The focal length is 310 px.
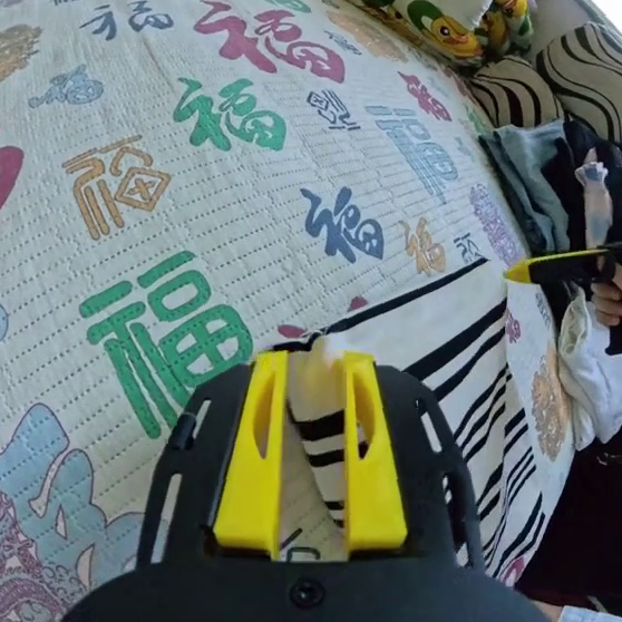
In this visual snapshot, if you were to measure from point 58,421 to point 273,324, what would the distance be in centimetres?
14.6

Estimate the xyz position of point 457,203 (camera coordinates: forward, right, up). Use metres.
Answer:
(0.383, 0.194, 0.148)

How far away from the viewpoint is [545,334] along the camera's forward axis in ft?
1.42

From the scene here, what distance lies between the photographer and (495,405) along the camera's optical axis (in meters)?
0.29

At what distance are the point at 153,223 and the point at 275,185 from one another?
3.95 inches

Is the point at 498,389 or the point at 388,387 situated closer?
the point at 388,387

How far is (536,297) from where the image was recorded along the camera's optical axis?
45.0cm

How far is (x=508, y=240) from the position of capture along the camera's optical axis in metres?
0.45

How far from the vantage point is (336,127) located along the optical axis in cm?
30.5

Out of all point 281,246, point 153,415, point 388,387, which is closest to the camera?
point 388,387

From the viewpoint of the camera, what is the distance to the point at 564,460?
1.265 ft

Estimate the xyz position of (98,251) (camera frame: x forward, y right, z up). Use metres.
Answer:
(0.168, -0.132, 0.040)

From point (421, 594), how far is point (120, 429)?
16.7cm

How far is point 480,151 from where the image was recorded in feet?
1.73

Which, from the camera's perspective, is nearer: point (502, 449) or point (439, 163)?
point (502, 449)

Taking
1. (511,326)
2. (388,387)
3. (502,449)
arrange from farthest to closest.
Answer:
1. (511,326)
2. (502,449)
3. (388,387)

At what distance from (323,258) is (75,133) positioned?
22.1 centimetres

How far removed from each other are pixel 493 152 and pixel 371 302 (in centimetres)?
52.7

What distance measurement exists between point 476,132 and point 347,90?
0.39 metres

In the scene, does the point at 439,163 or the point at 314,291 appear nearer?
the point at 314,291

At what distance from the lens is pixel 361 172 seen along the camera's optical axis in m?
0.30

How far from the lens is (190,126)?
8.68 inches

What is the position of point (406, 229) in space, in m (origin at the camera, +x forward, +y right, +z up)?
(0.304, 0.095, 0.084)
